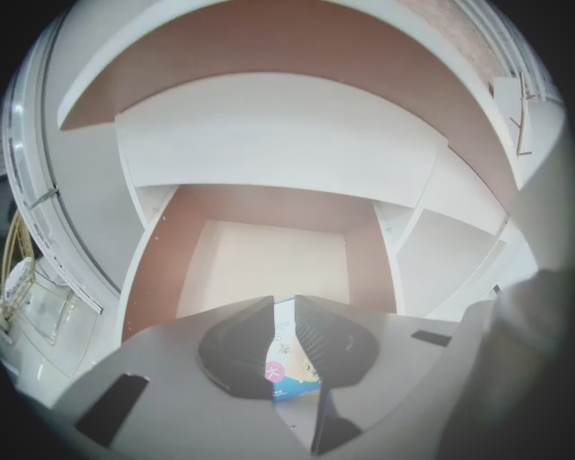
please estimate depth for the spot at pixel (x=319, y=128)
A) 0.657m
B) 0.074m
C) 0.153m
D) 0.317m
B
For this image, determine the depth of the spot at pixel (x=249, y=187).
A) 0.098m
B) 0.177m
B
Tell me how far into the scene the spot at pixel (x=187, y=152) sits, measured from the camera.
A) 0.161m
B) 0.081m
B
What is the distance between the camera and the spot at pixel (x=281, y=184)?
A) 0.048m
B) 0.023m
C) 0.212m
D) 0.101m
D
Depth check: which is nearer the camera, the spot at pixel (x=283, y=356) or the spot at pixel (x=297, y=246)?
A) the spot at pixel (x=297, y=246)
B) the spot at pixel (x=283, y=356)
B
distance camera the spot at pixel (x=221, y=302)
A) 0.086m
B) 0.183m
B
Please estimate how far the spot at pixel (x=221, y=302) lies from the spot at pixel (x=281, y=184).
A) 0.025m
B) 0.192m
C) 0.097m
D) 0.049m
B
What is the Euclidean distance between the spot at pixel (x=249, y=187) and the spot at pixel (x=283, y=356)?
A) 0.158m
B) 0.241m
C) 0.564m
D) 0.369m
B
